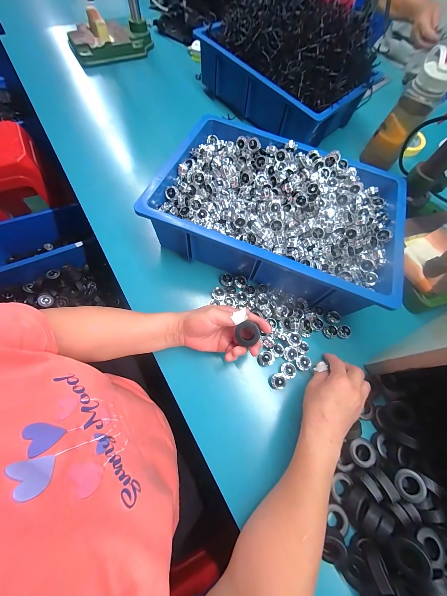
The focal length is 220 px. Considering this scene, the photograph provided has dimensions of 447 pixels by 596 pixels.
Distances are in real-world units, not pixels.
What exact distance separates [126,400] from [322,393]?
0.28m

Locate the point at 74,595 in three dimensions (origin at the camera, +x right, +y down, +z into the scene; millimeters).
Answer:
(-98, 195, 144)

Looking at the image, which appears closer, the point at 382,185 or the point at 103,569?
the point at 103,569

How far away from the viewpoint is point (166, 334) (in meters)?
0.34

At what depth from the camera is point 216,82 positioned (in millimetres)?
708

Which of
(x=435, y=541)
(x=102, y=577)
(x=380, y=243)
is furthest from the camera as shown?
(x=380, y=243)

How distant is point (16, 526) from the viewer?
142 mm

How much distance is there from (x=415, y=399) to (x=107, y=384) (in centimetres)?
49.0

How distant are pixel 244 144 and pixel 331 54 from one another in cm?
38.4

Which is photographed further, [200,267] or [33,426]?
[200,267]

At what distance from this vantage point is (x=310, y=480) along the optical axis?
268 mm

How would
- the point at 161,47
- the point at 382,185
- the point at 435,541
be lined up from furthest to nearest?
the point at 161,47 > the point at 382,185 > the point at 435,541

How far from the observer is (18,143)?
1.05 metres

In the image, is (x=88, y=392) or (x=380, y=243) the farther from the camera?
(x=380, y=243)

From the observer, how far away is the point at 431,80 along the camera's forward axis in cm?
48.3

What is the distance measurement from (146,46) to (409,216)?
104.6 centimetres

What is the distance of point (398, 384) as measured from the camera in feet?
1.26

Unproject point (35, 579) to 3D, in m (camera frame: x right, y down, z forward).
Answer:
(-0.115, 0.173, 0.135)

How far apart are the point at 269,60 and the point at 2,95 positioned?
83.47 inches

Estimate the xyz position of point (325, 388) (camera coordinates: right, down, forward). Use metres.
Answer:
(0.147, 0.130, 0.317)

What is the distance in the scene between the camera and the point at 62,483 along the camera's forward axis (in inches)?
6.94

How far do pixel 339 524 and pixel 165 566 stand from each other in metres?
0.24

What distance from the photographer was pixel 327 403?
303 mm
